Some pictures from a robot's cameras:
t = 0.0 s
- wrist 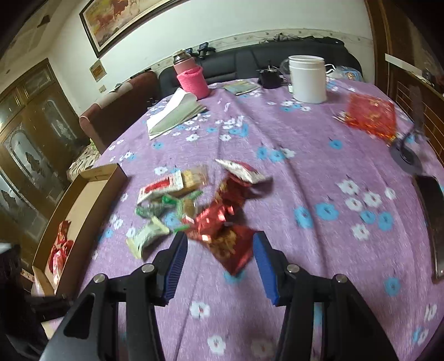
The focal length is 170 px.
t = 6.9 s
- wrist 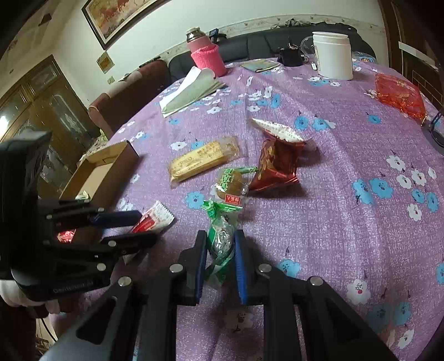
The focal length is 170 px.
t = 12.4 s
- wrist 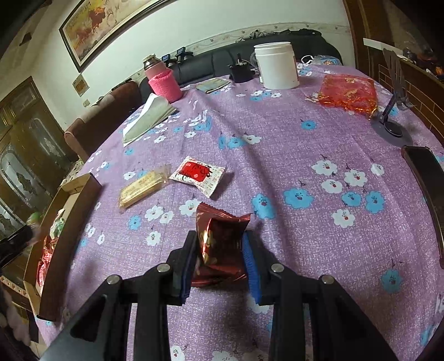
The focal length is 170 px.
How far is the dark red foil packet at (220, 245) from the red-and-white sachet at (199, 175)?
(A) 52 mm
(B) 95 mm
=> (B) 95 mm
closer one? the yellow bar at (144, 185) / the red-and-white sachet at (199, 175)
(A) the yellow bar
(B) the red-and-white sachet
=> (B) the red-and-white sachet
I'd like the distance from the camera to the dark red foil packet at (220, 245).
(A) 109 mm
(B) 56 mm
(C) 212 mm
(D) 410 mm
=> (A) 109 mm
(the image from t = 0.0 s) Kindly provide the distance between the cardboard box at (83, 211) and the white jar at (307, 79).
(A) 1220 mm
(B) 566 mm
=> (B) 566 mm
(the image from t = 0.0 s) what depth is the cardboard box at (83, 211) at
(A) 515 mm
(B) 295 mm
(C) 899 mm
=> (B) 295 mm
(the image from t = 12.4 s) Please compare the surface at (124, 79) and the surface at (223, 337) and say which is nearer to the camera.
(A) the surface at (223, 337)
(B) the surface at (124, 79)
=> (A) the surface at (223, 337)
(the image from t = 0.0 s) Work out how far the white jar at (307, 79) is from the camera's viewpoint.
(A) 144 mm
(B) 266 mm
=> (B) 266 mm
